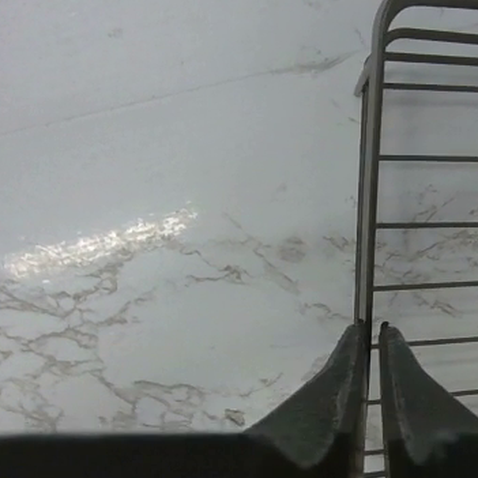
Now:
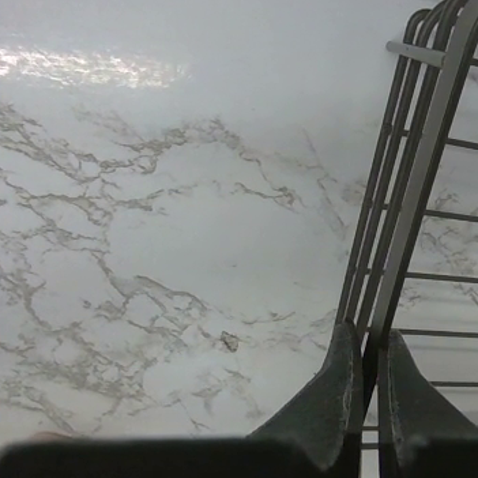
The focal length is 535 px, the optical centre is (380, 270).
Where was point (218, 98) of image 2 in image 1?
[146, 212]
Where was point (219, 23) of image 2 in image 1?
[125, 154]
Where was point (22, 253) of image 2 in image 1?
[37, 391]
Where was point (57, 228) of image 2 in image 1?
[57, 361]
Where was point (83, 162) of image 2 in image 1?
[59, 300]
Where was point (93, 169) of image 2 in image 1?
[69, 303]
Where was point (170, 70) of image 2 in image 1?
[100, 203]
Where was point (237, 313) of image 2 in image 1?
[232, 389]
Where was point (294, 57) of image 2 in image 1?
[193, 158]
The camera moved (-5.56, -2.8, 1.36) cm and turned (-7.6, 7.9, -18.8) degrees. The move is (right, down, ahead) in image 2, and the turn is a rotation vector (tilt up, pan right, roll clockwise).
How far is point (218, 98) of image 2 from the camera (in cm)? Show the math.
In image 1: (146, 212)
Lens distortion: small
Without the rotation = (146, 212) rotated by (7.6, -7.9, 18.8) degrees = (91, 39)
Disparity in x = 91 - 218 = -127 px
Pixels from centre = 91 - 380 = -289 px
Depth = (focal length * move right - pixels from centre * move ahead) / disparity = (535 * (-5.56) - (-289) * 1.36) / (-127) = (-2974.6 - (-393.04)) / (-127) = -2581.56 / (-127) = 20.3 cm
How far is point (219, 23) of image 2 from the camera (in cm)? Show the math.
In image 1: (125, 154)
Lens distortion: small
Without the rotation = (125, 154) rotated by (7.6, -7.9, 18.8) degrees = (84, -35)
Disparity in x = 84 - 219 = -135 px
Pixels from centre = 84 - 380 = -296 px
Depth = (focal length * move right - pixels from centre * move ahead) / disparity = (535 * (-5.56) - (-296) * 1.36) / (-135) = (-2974.6 - (-402.56)) / (-135) = -2572.04 / (-135) = 19.1 cm
